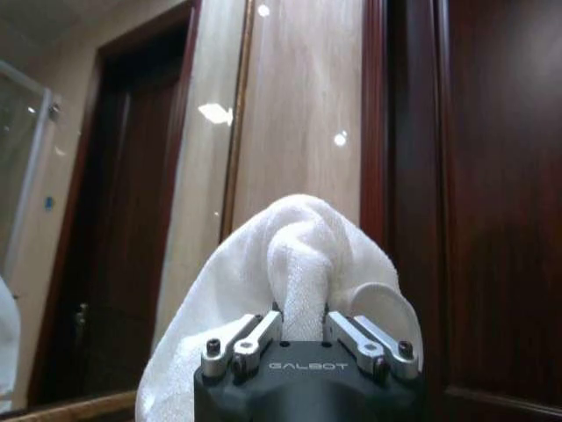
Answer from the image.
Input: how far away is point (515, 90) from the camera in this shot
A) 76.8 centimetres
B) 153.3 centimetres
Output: A
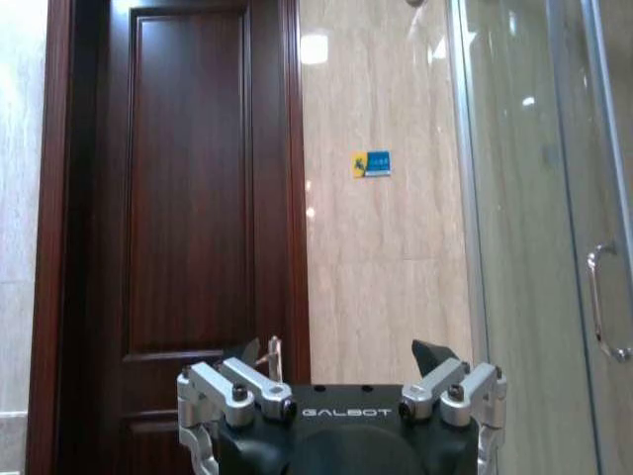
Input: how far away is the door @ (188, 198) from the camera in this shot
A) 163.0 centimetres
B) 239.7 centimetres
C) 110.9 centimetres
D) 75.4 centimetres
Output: C
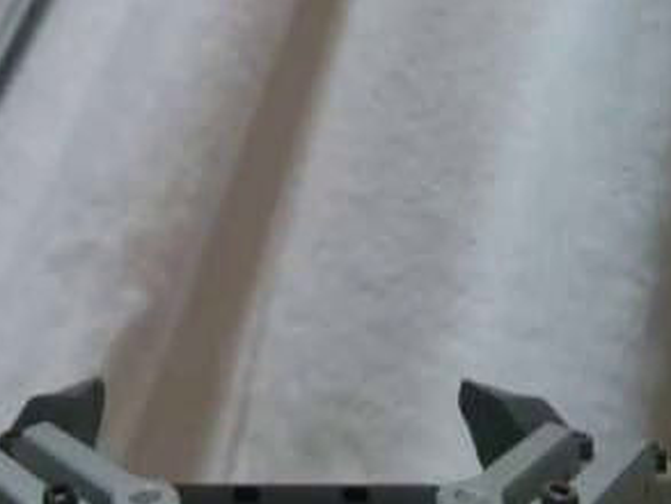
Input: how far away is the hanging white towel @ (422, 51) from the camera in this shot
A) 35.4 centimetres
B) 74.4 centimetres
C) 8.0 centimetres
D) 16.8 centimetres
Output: A
